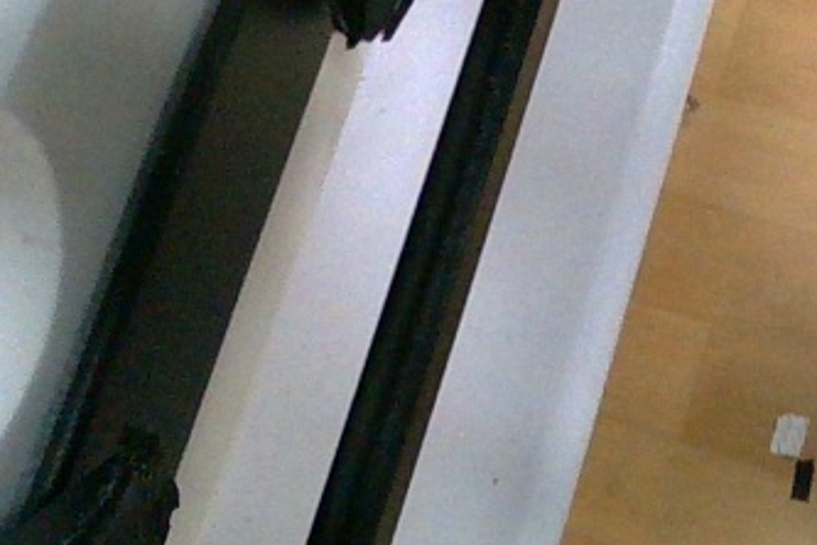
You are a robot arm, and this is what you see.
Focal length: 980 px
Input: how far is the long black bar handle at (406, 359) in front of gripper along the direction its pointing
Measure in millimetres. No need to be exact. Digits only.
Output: 8
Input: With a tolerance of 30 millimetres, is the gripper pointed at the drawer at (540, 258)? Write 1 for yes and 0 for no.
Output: 0
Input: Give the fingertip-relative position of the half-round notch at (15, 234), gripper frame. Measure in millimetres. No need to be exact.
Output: 50 to the left, then 25 up, then 2 forward
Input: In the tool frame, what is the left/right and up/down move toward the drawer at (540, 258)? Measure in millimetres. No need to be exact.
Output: 15 to the right, then 72 down
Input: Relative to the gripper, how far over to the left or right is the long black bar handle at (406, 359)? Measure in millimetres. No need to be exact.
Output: 14 to the left
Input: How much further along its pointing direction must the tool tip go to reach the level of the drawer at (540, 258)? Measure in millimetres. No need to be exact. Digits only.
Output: 160
